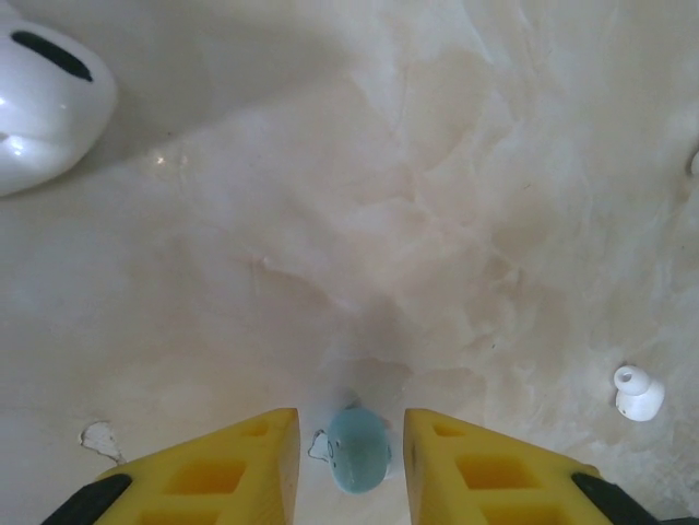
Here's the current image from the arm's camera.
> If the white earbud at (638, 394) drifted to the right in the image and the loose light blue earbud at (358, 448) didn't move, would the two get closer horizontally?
no
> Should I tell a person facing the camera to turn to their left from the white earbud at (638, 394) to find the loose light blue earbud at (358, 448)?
no
